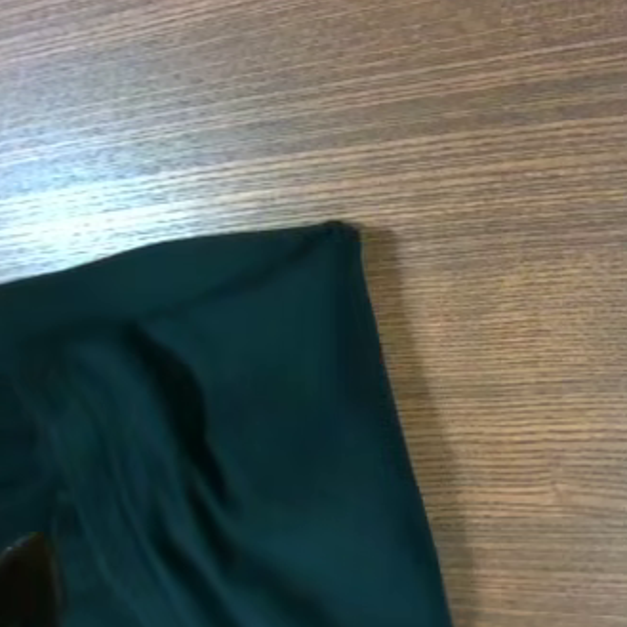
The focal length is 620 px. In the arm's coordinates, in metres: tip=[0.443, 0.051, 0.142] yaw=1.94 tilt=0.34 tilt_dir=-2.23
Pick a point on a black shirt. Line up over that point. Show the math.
Black shirt: pixel (191, 437)
Where the gripper would land: (444, 375)
Gap right in the picture ≈ -0.104 m
Gap up in the picture ≈ -0.028 m
Picture right, in the arm's axes = (cos(yaw), sin(yaw)) = (cos(1.94), sin(1.94)) = (-0.361, 0.933)
Picture up, in the arm's axes = (-sin(yaw), cos(yaw)) = (-0.933, -0.361)
Move = gap right × picture right + gap up × picture up = -0.104 × (-0.361, 0.933) + (-0.028) × (-0.933, -0.361) = (0.064, -0.087) m
Goal = tip + move = (0.443, 0.051) + (0.064, -0.087) = (0.507, -0.036) m
Length of the move = √(0.064² + (-0.087)²) = 0.108 m
Lined up before the move (within 0.02 m)? 0.108 ≥ 0.02, so no
